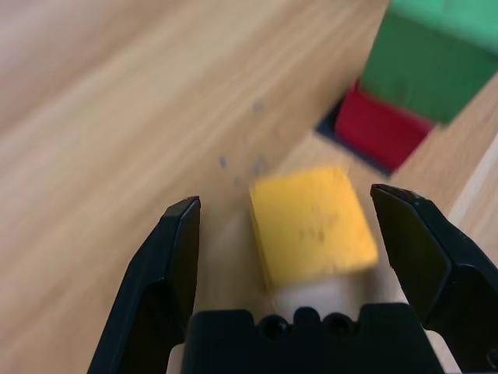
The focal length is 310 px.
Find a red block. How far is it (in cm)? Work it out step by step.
Location: (386, 132)
Endpoints: (340, 109), (415, 148)
Size in pixels = sqrt((415 - 340)**2 + (148 - 109)**2) = 85 px
True size ~ 4.0 cm
Depth = focal length * true size / size in pixels = 310 * 4.0 / 85 = 14.6 cm
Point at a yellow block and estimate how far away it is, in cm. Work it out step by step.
Location: (312, 230)
Endpoints: (256, 237), (363, 213)
Size in pixels = sqrt((363 - 256)**2 + (237 - 213)**2) = 110 px
True size ~ 4.1 cm
Depth = focal length * true size / size in pixels = 310 * 4.1 / 110 = 11.6 cm
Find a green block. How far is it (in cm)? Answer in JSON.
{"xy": [433, 58], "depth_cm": 10.7}
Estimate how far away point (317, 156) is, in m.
0.17
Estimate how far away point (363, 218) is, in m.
0.11
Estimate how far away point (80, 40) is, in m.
0.21
